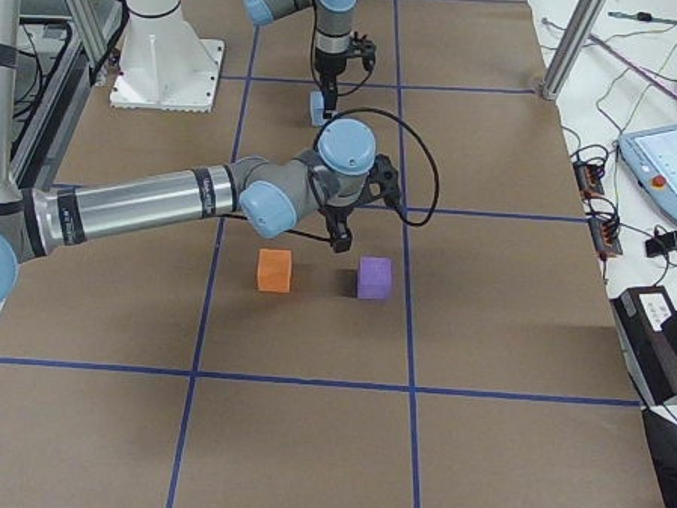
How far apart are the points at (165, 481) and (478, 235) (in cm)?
77.3
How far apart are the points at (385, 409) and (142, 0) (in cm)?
99.1
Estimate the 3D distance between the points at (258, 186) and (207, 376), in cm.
45.5
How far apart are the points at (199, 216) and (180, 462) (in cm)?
43.0
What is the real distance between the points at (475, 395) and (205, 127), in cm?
85.5
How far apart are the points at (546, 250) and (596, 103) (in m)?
0.646
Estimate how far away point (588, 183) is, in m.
1.369
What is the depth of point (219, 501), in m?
0.901
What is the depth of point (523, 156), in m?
1.323
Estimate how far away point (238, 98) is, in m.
1.436
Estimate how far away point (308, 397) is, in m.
0.995
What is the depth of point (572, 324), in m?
1.075
